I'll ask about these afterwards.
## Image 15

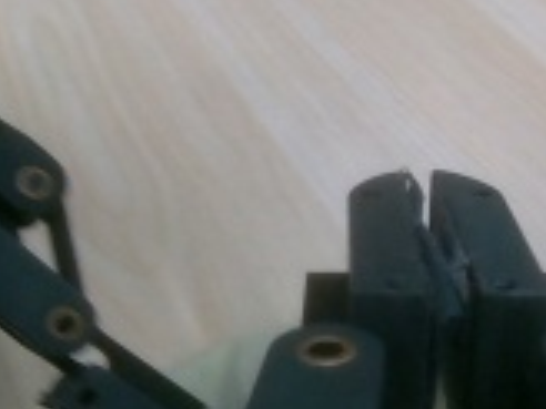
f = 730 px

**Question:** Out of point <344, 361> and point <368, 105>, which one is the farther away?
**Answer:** Seen from the camera, of point <344, 361> and point <368, 105> the further one is point <368, 105>.

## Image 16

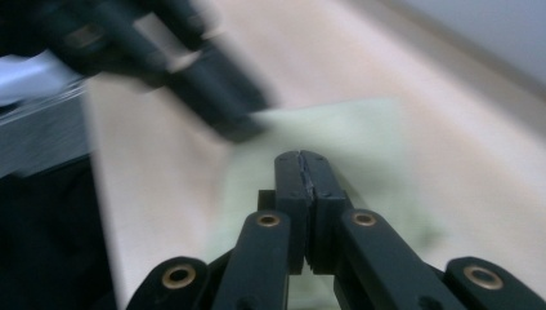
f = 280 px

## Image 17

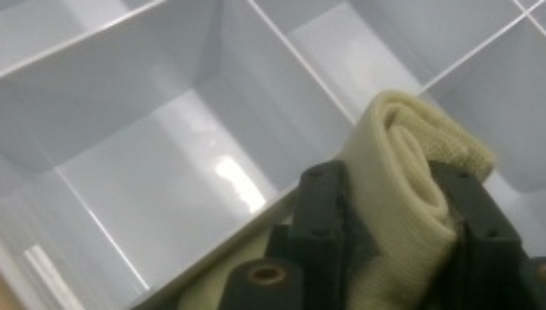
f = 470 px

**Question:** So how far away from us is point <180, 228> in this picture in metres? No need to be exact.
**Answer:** In this image, the depth of point <180, 228> is roughly 0.16 meters.

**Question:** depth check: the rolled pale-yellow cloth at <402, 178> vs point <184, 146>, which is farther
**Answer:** Of the rolled pale-yellow cloth at <402, 178> and point <184, 146>, the one sitting further away is point <184, 146>.

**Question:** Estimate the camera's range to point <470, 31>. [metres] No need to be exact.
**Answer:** In this image, the depth of point <470, 31> is roughly 0.17 meters.

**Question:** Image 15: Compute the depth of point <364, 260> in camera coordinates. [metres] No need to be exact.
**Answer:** The distance between the lens and point <364, 260> is 0.08 meters.

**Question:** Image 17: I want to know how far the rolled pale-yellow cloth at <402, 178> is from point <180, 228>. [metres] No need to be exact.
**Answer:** The Euclidean distance from the rolled pale-yellow cloth at <402, 178> to point <180, 228> measures 0.10 meters.

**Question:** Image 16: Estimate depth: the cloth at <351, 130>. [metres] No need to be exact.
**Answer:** The distance from the camera to the cloth at <351, 130> is 0.16 meters.

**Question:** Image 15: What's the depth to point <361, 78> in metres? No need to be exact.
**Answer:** Point <361, 78> has a depth from the camera of 0.22 meters.

